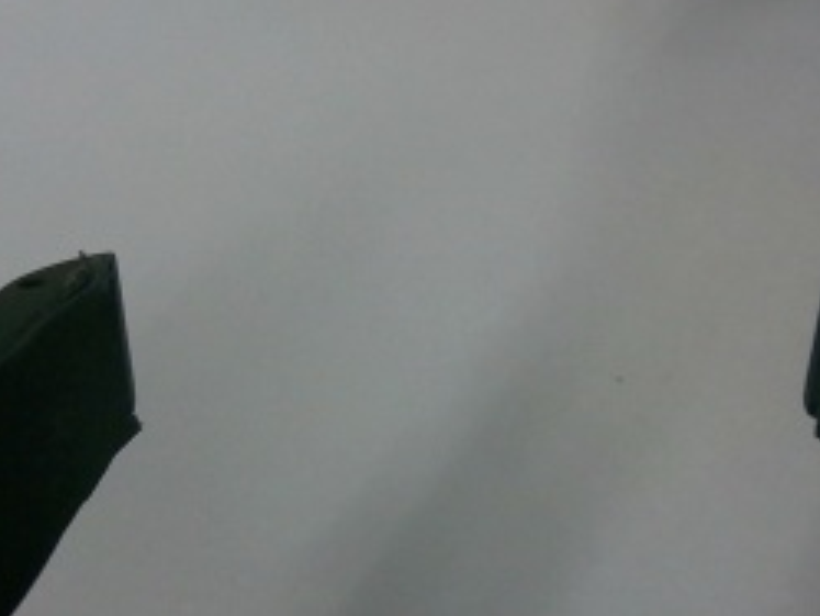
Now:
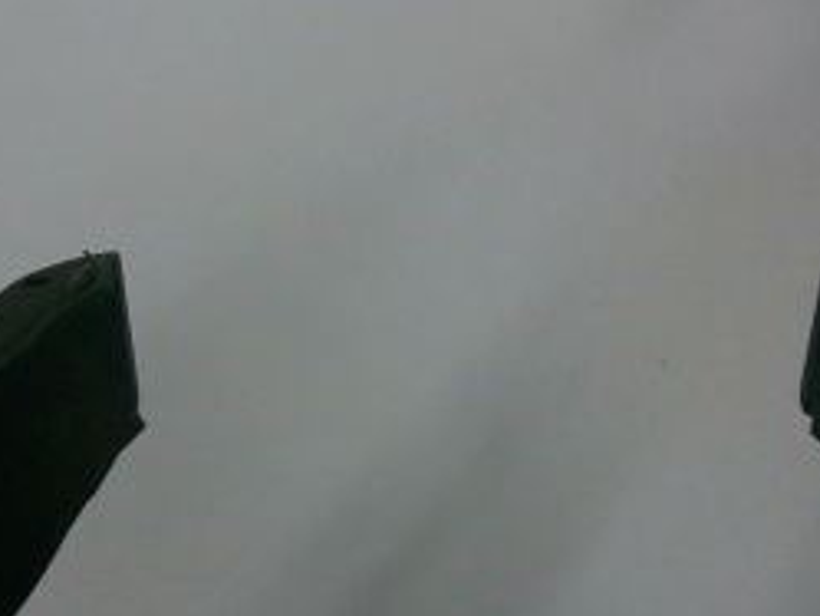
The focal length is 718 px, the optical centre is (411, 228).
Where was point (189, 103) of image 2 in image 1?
[151, 109]
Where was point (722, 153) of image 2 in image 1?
[690, 145]
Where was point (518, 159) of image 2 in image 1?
[485, 157]
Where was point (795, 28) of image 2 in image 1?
[761, 16]
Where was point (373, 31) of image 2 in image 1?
[338, 30]
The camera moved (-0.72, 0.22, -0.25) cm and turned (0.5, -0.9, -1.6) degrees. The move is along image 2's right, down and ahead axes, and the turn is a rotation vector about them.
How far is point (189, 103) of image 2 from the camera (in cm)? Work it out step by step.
Match in image 1: (151, 109)
Lens distortion: small
Without the rotation = (151, 109) rotated by (-0.5, 0.9, 1.6) degrees = (167, 109)
Parallax in x = 167 − 189 = -22 px
Pixels from centre = 167 − 411 = -244 px
Depth = (focal length × move right − pixels from centre × move ahead) ÷ parallax = (718 × (-0.72) − (-244) × (-0.25)) ÷ (-22) = (-516.96 − 61) ÷ (-22) = -577.96 ÷ (-22) = 26.3 cm
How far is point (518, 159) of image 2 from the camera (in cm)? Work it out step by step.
Match in image 1: (485, 157)
Lens distortion: small
Without the rotation = (485, 157) rotated by (-0.5, 0.9, 1.6) degrees = (498, 165)
Parallax in x = 498 − 518 = -20 px
Pixels from centre = 498 − 411 = 87 px
Depth = (focal length × move right − pixels from centre × move ahead) ÷ parallax = (718 × (-0.72) − 87 × (-0.25)) ÷ (-20) = (-516.96 − (-21.75)) ÷ (-20) = -495.21 ÷ (-20) = 24.8 cm
